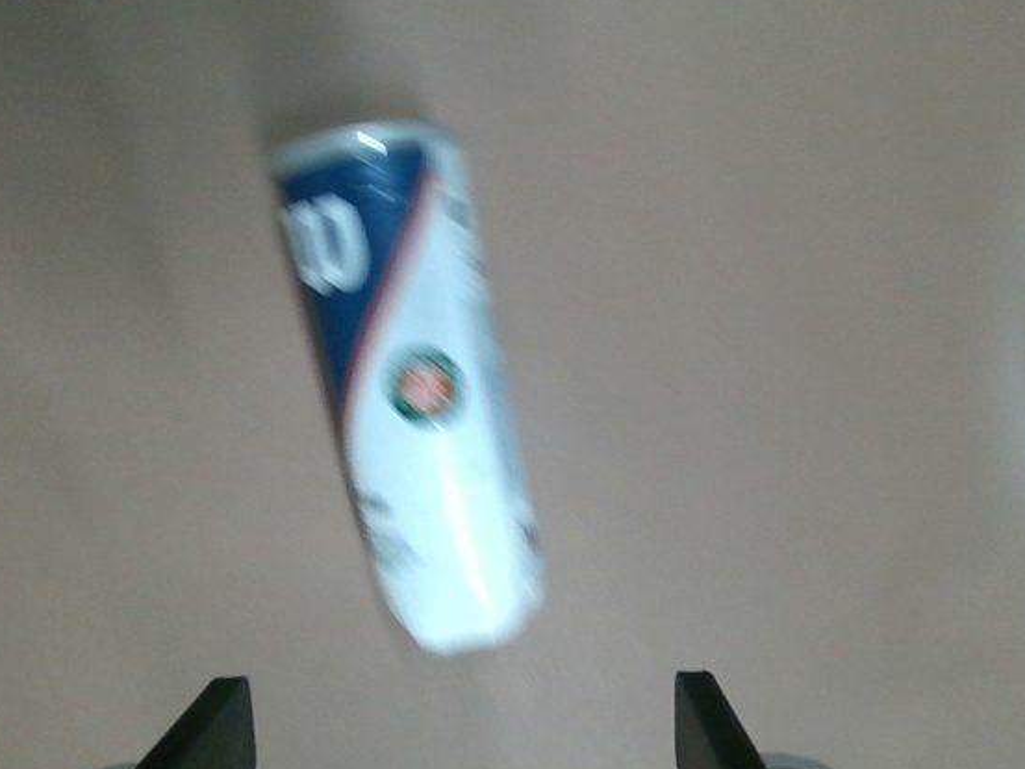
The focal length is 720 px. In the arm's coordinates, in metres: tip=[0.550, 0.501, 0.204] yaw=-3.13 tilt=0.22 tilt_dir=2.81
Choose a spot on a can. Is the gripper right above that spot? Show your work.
Can: at (412, 458)
Spot straight below the gripper: (413, 504)
Offset right in the picture ~ 0.000 m
Offset up in the picture ~ 0.020 m
Picture right, in the arm's axes = (cos(yaw), sin(yaw)) = (cos(-3.13), sin(-3.13)) = (-1.000, -0.012)
Picture up, in the arm's axes = (-sin(yaw), cos(yaw)) = (0.012, -1.000)
Move = offset right * picture right + offset up * picture up = 0.000 * (-1.000, -0.012) + 0.020 * (0.012, -1.000) = (0.000, -0.020) m
Target = tip + move = (0.550, 0.501) + (0.000, -0.020) = (0.550, 0.481) m
Distance to move = sqrt(0.000**2 + (-0.020)**2) = 0.02000 m
Lined up (within 0.02 m)? 0.02000 >= 0.02, so no
